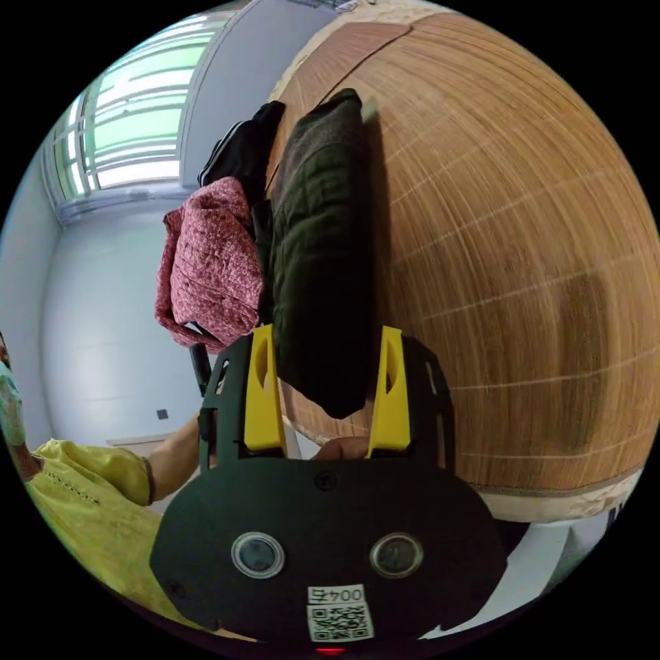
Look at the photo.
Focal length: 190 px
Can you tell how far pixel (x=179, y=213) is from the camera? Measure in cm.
Its depth is about 55.5cm.
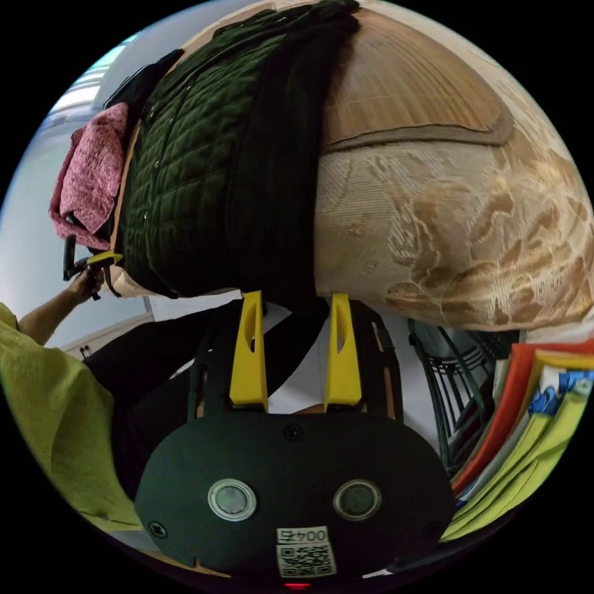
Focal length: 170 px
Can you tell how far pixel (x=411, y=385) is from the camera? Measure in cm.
Its depth is about 67.5cm.
